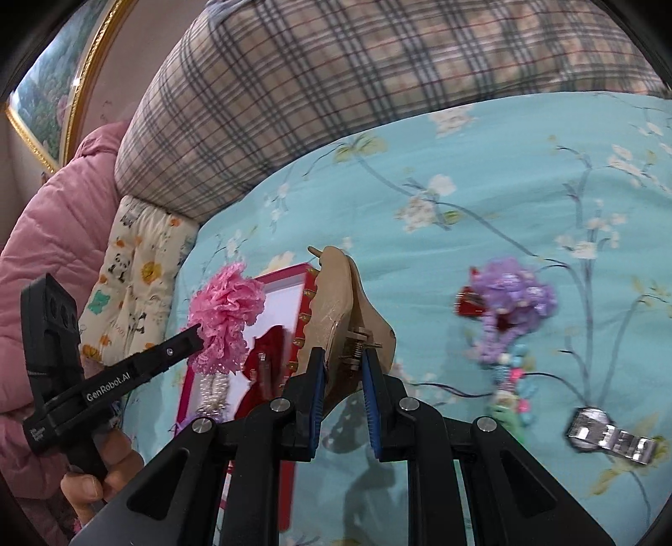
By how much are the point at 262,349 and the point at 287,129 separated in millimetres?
328

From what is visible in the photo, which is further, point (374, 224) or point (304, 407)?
point (374, 224)

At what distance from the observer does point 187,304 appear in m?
0.461

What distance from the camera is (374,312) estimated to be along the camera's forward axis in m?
0.153

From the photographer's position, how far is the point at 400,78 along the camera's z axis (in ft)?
0.841

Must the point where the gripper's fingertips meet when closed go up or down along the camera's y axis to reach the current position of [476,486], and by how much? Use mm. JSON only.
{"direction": "down", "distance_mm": 17}

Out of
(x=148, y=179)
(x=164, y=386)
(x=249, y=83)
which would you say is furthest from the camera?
(x=148, y=179)

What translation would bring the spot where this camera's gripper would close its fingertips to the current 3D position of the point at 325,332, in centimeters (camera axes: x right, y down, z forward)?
(-0.9, -1.3, 0.8)

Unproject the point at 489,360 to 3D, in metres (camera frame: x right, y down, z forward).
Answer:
(0.110, 0.054, 0.165)

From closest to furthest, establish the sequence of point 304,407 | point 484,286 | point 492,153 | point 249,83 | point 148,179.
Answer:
point 304,407 < point 484,286 < point 492,153 < point 249,83 < point 148,179

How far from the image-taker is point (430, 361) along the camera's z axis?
0.195 meters

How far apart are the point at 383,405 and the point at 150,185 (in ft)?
2.225

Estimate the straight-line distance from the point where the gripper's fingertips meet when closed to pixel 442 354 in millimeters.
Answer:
105

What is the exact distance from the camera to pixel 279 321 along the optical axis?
0.303m

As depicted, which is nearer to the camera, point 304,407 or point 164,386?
point 304,407

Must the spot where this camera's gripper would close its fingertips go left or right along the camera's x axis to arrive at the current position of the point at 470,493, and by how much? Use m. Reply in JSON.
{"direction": "right", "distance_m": 0.037}

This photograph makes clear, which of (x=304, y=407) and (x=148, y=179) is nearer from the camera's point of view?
(x=304, y=407)

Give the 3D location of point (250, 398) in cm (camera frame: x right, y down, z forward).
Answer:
(-9.3, 11.5, 24.1)

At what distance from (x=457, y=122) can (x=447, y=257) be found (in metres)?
0.189

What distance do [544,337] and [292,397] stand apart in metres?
0.177

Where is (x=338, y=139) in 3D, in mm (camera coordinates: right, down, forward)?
(-3, -235, 362)

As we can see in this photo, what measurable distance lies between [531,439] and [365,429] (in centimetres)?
13.0

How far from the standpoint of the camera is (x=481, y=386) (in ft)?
0.539

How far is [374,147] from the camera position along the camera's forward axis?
30.3 cm

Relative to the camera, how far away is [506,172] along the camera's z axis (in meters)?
0.204

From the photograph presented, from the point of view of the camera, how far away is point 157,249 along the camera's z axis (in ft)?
1.712

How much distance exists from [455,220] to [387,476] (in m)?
0.236
